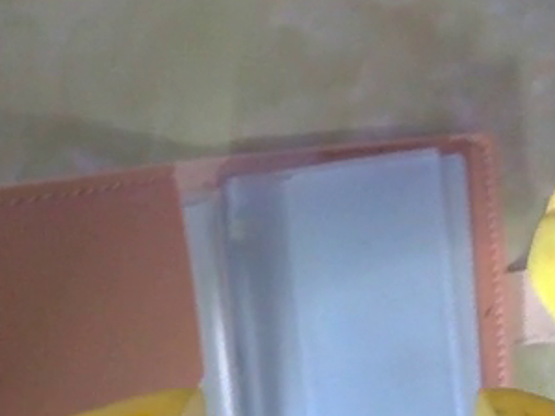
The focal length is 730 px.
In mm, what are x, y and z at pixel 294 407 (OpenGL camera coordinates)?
(4, -45, -169)

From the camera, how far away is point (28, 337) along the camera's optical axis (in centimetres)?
14.3

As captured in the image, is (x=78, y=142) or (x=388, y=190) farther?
(x=388, y=190)

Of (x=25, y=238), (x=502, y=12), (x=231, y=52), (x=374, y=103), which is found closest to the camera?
(x=25, y=238)

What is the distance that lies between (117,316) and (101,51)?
54 mm

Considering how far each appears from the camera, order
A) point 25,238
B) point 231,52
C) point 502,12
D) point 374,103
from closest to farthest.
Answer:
point 25,238 → point 231,52 → point 374,103 → point 502,12

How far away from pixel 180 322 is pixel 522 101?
12.0cm

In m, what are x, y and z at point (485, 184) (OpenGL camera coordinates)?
(0.059, 0.007, -0.204)

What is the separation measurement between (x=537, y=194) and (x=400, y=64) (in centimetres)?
6.4

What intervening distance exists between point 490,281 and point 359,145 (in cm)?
5.8

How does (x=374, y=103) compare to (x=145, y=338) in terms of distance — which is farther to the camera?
(x=374, y=103)

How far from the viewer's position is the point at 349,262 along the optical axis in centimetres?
17.4

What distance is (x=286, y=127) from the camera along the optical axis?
0.171 m

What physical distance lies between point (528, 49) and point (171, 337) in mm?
134

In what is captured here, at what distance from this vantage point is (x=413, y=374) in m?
0.185

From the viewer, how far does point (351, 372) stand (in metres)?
0.175

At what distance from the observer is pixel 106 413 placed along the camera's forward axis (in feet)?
0.279

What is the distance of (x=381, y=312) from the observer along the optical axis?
0.179m

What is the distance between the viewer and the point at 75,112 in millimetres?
146

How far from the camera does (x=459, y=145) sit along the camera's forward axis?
0.198m

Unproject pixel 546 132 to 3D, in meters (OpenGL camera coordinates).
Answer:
(0.082, 0.023, -0.217)

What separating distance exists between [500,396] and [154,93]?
0.315ft
